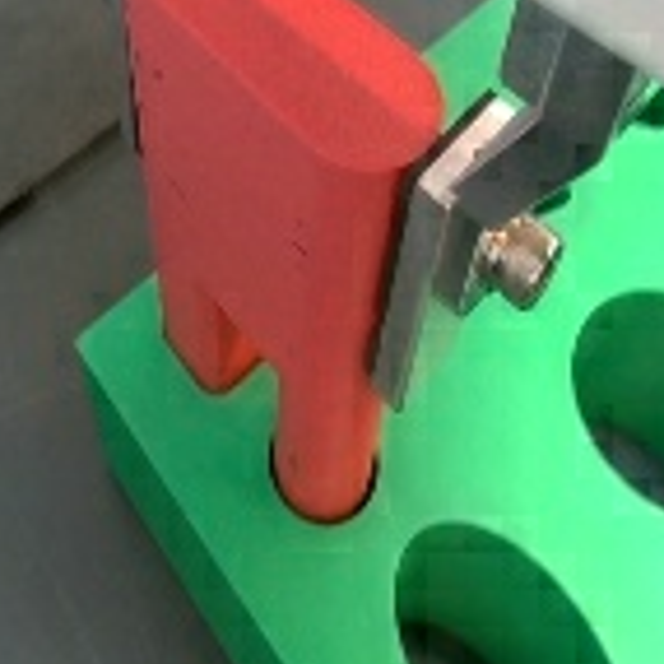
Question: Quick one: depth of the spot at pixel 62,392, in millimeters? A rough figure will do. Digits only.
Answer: 239

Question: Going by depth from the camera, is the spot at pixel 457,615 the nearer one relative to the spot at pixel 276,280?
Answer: nope

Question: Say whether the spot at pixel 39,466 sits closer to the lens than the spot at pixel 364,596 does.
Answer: nope

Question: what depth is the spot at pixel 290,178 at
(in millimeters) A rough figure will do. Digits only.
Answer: 119

